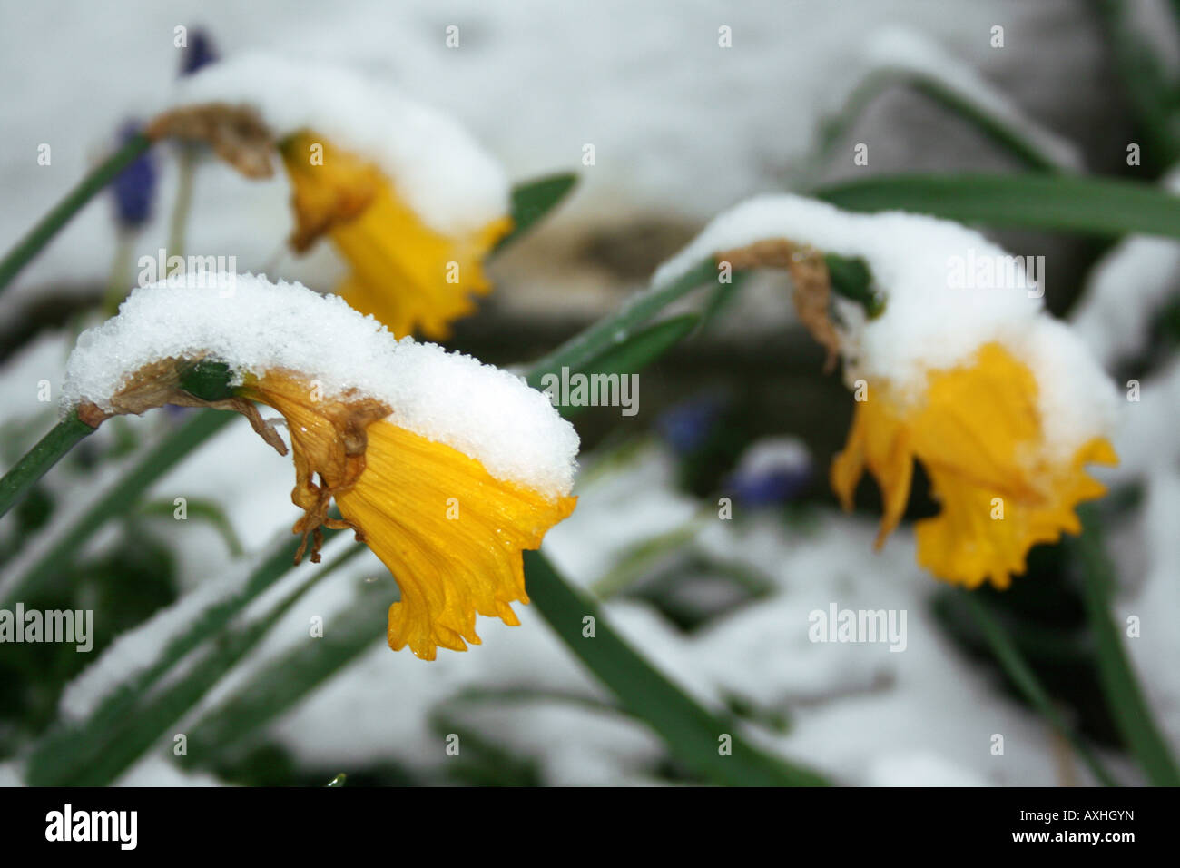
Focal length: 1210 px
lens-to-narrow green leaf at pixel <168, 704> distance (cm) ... 18.9
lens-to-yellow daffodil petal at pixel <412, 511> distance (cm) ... 14.2
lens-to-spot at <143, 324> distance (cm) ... 13.4
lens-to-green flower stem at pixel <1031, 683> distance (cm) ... 22.3
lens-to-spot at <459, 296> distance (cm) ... 22.5
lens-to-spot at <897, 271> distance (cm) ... 18.4
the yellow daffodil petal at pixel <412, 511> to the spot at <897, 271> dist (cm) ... 8.6
